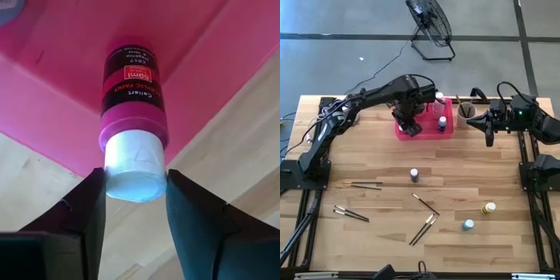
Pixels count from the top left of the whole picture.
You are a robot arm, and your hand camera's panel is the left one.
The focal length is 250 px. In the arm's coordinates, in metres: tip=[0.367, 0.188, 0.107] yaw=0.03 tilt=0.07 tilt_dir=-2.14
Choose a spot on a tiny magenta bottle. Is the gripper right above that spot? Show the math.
Tiny magenta bottle: pixel (131, 92)
Where the gripper would land: (135, 186)
Gap right in the picture: about -0.002 m
Gap up in the picture: about 0.035 m
Picture right, in the arm's axes = (cos(yaw), sin(yaw)) = (cos(0.03), sin(0.03)) = (1.000, 0.030)
Picture up, in the arm's axes = (-sin(yaw), cos(yaw)) = (-0.030, 1.000)
Move = gap right * picture right + gap up * picture up = -0.002 * (1.000, 0.030) + 0.035 * (-0.030, 1.000) = (-0.003, 0.035) m
New position = tip + move = (0.367, 0.188) + (-0.003, 0.035) = (0.364, 0.223) m
Distance to move = sqrt((-0.003)^2 + 0.035^2) = 0.035 m
Lined up (within 0.02 m)? 0.035 >= 0.02, so no
